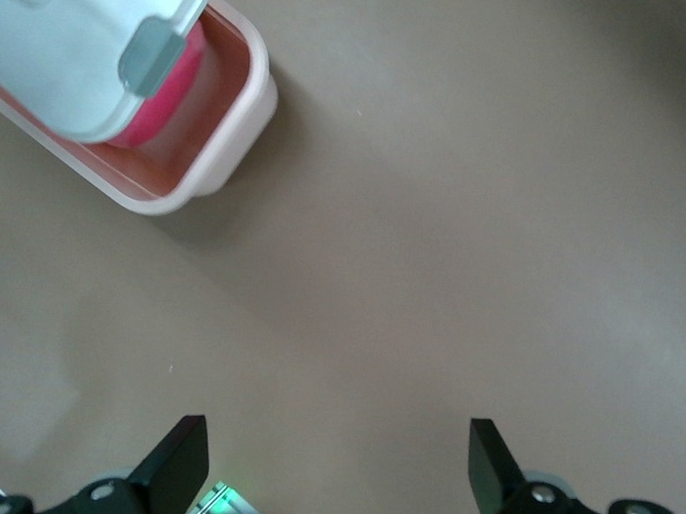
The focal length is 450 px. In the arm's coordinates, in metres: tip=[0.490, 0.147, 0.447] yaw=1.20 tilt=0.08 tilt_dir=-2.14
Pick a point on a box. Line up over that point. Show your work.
Box: at (237, 127)
Going straight down, the gripper lands at: (388, 278)
Offset right in the image ≈ -0.150 m
Offset up in the image ≈ 0.177 m
Image right, in the arm's axes = (cos(yaw), sin(yaw)) = (cos(1.20), sin(1.20)) = (0.362, 0.932)
Image up, in the arm's axes = (-sin(yaw), cos(yaw)) = (-0.932, 0.362)
Move = offset right · image right + offset up · image up = -0.150 · (0.362, 0.932) + 0.177 · (-0.932, 0.362) = (-0.219, -0.076) m
New position = tip + move = (0.490, 0.147) + (-0.219, -0.076) = (0.271, 0.071) m
Distance to move = √((-0.219)² + (-0.076)²) = 0.232 m
Lined up before the move (within 0.02 m)? 0.232 ≥ 0.02, so no
